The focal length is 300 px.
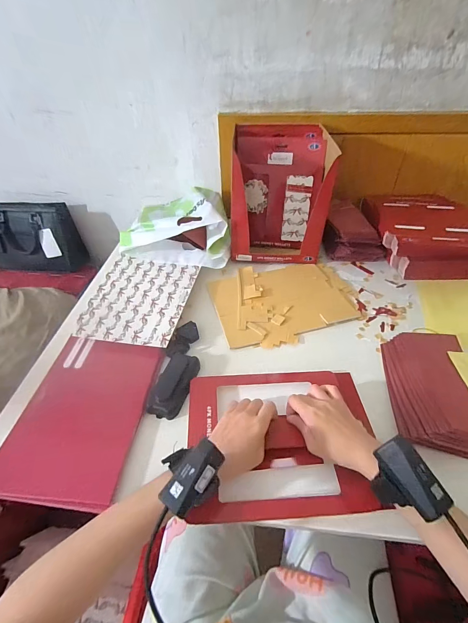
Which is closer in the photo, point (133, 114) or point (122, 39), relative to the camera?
point (122, 39)

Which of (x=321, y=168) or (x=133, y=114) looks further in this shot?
(x=133, y=114)

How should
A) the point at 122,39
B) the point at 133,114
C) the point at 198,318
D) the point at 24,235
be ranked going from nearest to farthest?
the point at 198,318 < the point at 122,39 < the point at 133,114 < the point at 24,235

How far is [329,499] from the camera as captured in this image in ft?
1.20

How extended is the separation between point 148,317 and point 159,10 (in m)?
0.63

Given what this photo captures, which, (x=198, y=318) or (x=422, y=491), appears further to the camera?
(x=198, y=318)

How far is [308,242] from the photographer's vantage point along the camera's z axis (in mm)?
666

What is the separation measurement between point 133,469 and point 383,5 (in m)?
0.94

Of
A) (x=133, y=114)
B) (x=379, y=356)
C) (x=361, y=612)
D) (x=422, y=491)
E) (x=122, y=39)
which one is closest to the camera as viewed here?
(x=422, y=491)

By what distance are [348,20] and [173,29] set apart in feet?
1.19

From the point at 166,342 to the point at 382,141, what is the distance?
2.314 ft

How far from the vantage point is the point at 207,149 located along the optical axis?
787mm

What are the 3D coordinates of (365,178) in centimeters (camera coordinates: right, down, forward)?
(34.4, -34.9, 79.5)

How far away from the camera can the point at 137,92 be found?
0.73 metres

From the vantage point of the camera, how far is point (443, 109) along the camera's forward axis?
0.71 m

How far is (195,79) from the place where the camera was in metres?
0.69

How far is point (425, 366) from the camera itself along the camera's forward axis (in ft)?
1.52

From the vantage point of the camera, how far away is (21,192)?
3.005 ft

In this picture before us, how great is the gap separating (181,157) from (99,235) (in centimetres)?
37.7

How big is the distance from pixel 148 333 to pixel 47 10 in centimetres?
73.5

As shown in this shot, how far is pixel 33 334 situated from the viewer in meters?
0.74

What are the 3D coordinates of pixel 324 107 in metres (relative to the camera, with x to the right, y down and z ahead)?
(0.214, -0.485, 0.717)

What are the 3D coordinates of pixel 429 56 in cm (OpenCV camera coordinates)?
(41.8, -54.8, 64.8)
